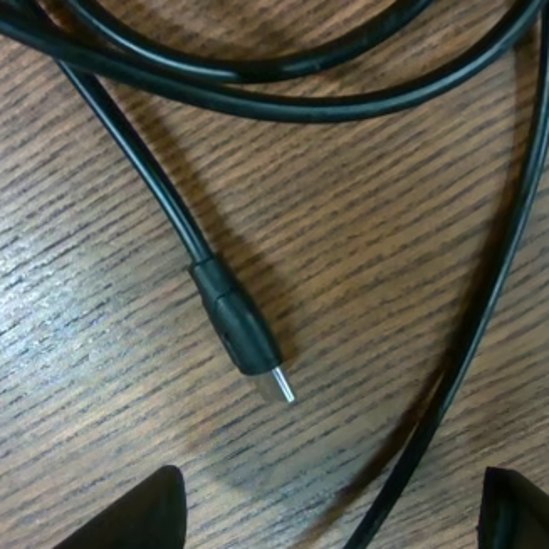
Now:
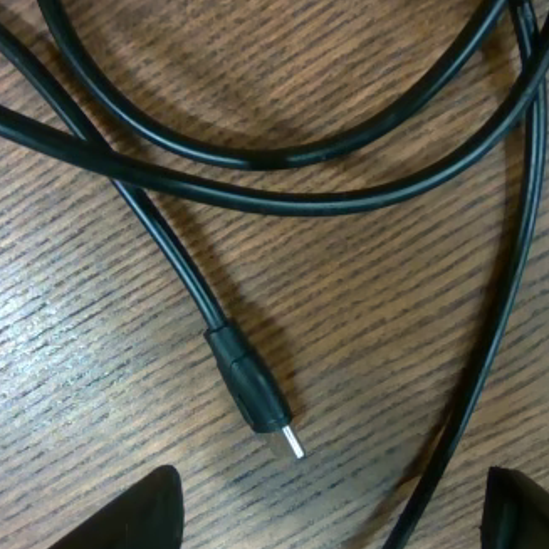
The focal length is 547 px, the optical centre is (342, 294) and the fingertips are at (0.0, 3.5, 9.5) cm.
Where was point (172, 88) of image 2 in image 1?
out of view
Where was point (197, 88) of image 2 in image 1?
out of view
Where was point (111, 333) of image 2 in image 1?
[89, 269]
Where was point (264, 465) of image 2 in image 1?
[254, 411]
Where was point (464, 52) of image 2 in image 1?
out of view
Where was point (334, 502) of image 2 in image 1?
[328, 451]
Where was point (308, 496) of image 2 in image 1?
[300, 444]
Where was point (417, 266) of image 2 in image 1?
[418, 197]
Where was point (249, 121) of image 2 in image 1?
[235, 33]
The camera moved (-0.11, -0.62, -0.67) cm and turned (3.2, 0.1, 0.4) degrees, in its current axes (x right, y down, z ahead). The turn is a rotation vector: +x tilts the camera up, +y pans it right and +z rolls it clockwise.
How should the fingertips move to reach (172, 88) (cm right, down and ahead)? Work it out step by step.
In image 1: out of view, so can't triangulate
Depth by eye ≈ 9.2 cm
Right of the camera = (x - centre x) * depth / focal length = (172 - 342) * 9.2 / 547 = -2.9 cm
Down from the camera = (y - centre y) * depth / focal length = (88 - 294) * 9.2 / 547 = -3.5 cm
Offset = (right, down, depth) - fingertips = (-2.9, -3.5, 9.2) - (0.0, 3.5, 9.5) = (-2.9, -7.0, -0.3) cm
Between the fingers? no
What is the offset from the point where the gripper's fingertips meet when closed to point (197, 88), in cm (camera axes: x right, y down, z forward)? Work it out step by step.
In image 1: out of view, so can't triangulate
Depth by eye ≈ 9.2 cm
Right of the camera = (x - centre x) * depth / focal length = (197 - 342) * 9.2 / 547 = -2.4 cm
Down from the camera = (y - centre y) * depth / focal length = (88 - 294) * 9.2 / 547 = -3.5 cm
Offset = (right, down, depth) - fingertips = (-2.4, -3.5, 9.2) - (0.0, 3.5, 9.5) = (-2.4, -7.0, -0.3) cm
Between the fingers? no
